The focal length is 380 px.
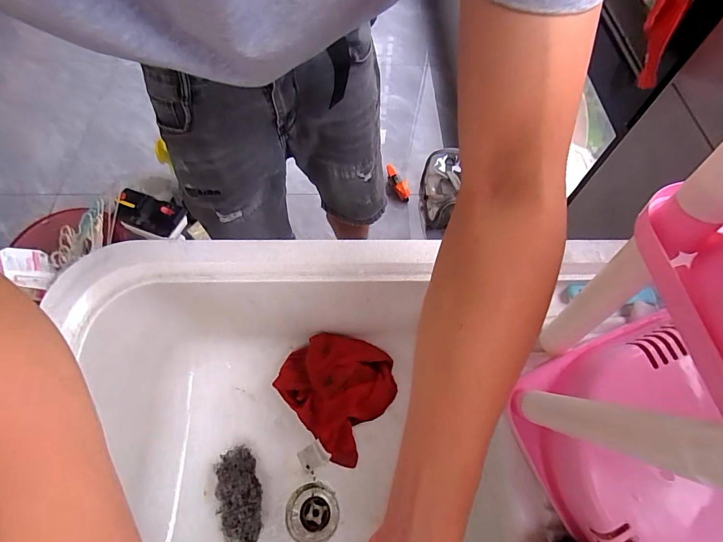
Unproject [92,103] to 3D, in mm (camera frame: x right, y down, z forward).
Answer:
(-1157, -719, 1649)

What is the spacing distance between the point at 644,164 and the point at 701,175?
588 millimetres

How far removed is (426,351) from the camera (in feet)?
0.88

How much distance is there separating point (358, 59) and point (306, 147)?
0.19 metres

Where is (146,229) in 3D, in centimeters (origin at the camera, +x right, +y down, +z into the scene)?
(-67.4, -13.0, 120.3)

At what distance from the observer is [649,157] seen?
26.07 inches

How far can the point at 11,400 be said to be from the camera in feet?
0.60

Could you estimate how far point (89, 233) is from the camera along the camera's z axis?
114.4 cm

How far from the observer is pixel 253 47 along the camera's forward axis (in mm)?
251

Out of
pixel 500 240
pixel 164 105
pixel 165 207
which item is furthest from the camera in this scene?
pixel 165 207

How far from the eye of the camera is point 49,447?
18.1 cm

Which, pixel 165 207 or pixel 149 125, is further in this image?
pixel 149 125

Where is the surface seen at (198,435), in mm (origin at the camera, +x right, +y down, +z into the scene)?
(-220, 222, 519)

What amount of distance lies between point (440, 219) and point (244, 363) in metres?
1.03

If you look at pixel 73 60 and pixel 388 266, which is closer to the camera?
pixel 388 266

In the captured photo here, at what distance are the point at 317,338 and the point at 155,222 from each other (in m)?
0.94

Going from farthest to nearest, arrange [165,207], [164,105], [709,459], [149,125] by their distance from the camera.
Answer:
[149,125]
[165,207]
[164,105]
[709,459]

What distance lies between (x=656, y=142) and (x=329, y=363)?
65.6cm

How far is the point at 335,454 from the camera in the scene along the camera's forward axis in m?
0.53

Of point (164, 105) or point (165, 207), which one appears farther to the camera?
point (165, 207)

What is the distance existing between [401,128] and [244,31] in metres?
2.08

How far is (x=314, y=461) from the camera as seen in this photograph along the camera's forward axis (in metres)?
0.53

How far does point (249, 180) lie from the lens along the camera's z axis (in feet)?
2.28
